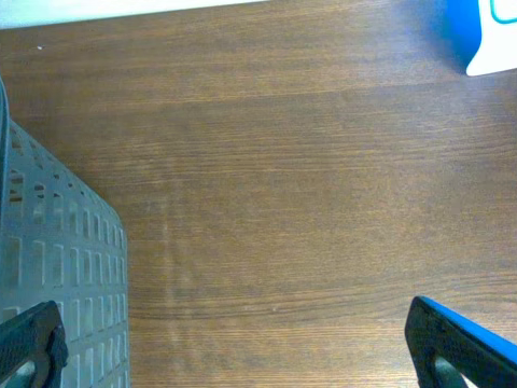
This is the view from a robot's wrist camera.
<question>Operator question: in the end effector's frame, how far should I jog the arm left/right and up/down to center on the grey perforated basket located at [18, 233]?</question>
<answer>To line the gripper up with the grey perforated basket located at [18, 233] in its own frame, it should move 11.7 cm to the left and 2.9 cm down.</answer>
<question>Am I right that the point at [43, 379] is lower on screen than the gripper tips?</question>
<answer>Yes.</answer>
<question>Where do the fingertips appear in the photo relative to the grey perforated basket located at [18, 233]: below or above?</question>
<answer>In the photo, the fingertips are below the grey perforated basket located at [18, 233].</answer>
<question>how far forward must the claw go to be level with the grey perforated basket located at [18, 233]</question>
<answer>The grey perforated basket located at [18, 233] is 8.8 cm ahead.</answer>
